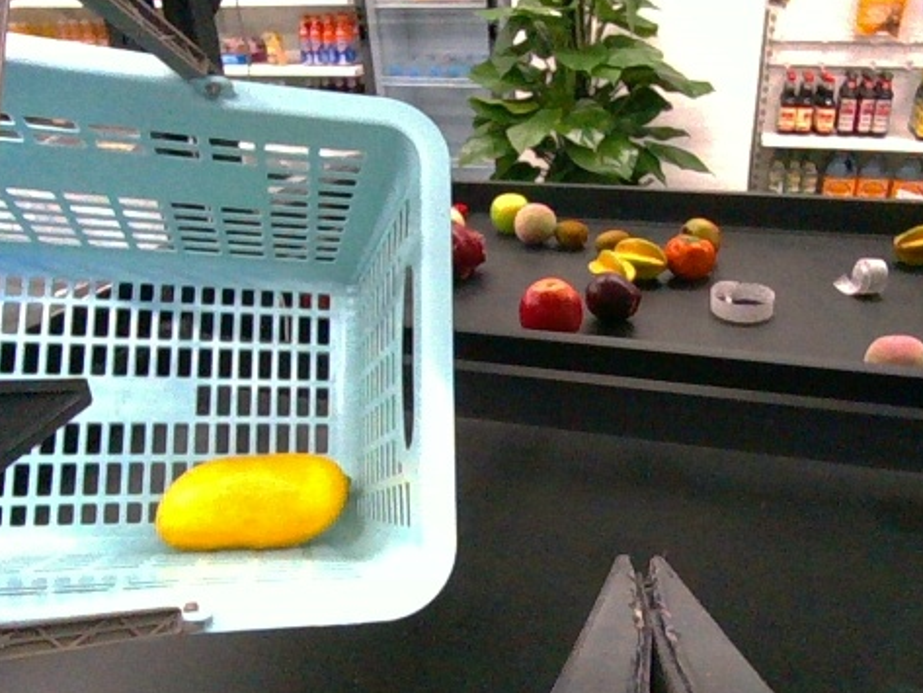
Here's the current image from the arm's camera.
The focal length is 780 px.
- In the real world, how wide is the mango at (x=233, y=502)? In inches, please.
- The mango at (x=233, y=502): about 2.4 inches.
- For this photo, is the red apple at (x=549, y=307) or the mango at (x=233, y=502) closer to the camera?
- Should be the mango.
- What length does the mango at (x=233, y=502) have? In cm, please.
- Roughly 11.7 centimeters.
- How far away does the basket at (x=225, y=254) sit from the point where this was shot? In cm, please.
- Roughly 54.6 centimeters from the viewpoint.
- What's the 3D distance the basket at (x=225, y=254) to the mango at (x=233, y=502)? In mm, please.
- Best guess: 178 millimeters.
